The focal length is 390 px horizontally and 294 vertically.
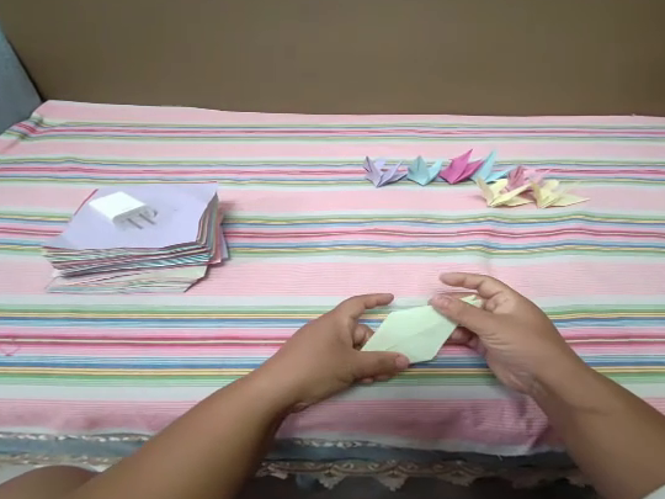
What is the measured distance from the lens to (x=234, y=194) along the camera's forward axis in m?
0.545

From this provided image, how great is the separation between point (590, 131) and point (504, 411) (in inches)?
26.17

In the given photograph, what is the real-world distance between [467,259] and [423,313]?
5.79 inches

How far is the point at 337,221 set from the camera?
499mm

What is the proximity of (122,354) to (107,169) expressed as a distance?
0.404 m

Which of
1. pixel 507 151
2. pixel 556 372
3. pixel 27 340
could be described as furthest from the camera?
pixel 507 151

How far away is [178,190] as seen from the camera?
0.459 metres

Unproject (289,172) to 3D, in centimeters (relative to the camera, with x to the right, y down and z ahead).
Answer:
(-6.4, -15.6, 58.3)

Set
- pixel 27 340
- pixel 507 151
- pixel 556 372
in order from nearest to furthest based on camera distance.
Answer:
pixel 556 372, pixel 27 340, pixel 507 151

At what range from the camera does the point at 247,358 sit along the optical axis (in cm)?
36.5

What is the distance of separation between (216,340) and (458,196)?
37.7 centimetres

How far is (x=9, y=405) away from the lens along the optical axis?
0.378m

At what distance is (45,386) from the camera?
0.377m

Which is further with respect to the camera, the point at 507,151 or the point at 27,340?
the point at 507,151

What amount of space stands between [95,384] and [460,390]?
0.308 meters

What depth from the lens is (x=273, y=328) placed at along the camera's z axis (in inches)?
15.38

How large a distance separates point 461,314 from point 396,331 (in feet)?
0.189

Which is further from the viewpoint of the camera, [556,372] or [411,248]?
[411,248]

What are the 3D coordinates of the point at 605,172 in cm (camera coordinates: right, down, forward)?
(42.1, -15.7, 56.2)

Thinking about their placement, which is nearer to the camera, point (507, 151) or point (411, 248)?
point (411, 248)

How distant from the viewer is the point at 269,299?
0.409 m

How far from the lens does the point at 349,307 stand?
0.329 meters

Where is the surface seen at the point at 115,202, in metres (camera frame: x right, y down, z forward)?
(-0.225, -0.068, 0.423)
